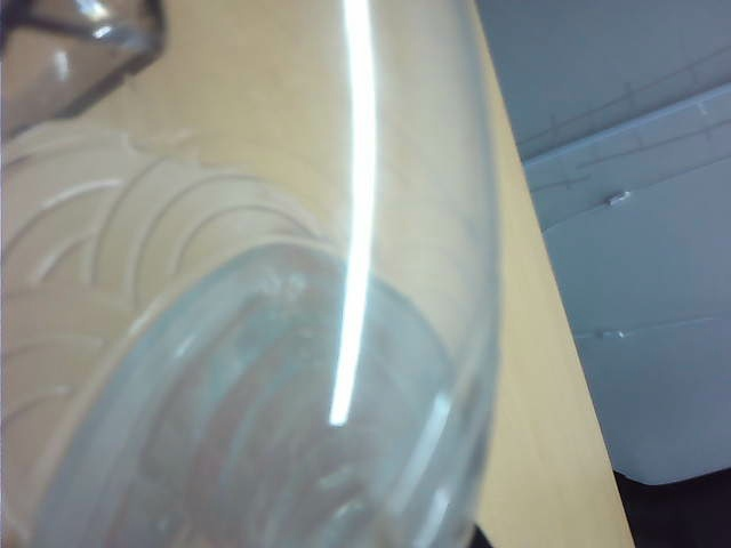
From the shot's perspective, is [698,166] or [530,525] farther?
[698,166]

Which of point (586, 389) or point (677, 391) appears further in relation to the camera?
point (677, 391)

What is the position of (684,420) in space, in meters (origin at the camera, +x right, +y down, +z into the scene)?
(0.958, 0.455, 1.599)

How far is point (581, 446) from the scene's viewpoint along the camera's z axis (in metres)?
0.529

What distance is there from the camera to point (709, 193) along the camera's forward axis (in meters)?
1.511

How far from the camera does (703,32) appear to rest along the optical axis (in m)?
1.476

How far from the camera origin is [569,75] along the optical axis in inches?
66.22

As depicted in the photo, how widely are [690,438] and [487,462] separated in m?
1.569

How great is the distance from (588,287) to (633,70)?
67.9 cm

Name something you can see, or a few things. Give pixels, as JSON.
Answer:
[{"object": "clear bottle wall", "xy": [286, 343]}]

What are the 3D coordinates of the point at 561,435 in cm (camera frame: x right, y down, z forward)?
(17.8, 15.4, 49.2)

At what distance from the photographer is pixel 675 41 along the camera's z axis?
1.516m

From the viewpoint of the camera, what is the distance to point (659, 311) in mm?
1607

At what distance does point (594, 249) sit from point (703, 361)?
0.453m

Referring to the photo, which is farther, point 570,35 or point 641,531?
point 570,35

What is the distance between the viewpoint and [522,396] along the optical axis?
44.1 cm

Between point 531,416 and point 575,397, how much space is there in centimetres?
13.4

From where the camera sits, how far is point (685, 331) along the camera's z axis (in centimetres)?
157.6
